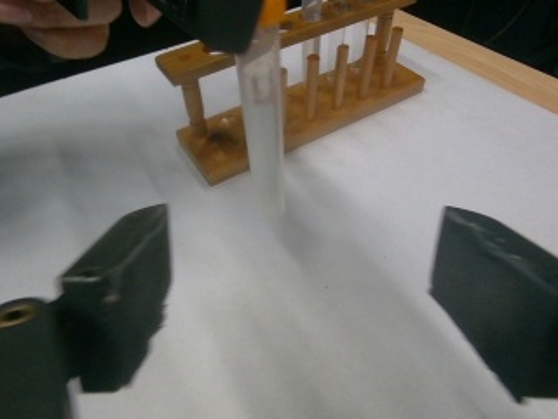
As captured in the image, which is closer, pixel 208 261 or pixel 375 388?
pixel 375 388

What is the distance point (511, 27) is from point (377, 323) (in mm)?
1477

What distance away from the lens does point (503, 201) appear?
28.9 cm

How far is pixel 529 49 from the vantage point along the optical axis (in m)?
1.375

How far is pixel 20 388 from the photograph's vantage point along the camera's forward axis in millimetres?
47

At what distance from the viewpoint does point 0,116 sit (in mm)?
378

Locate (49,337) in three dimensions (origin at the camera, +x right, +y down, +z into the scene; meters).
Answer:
(-0.035, 0.020, 0.056)

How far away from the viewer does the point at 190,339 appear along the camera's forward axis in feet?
0.729

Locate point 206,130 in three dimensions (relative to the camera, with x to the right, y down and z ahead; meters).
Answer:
(-0.062, -0.068, 0.323)

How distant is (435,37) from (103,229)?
18.66 inches

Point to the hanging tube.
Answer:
(264, 131)

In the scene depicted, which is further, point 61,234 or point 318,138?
point 318,138

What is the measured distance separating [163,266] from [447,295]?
0.068 meters

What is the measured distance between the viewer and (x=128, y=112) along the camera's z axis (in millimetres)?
376

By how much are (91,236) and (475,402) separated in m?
0.264

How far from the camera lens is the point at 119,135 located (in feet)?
1.156

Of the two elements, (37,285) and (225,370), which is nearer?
(225,370)

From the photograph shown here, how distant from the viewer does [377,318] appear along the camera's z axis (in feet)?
0.754
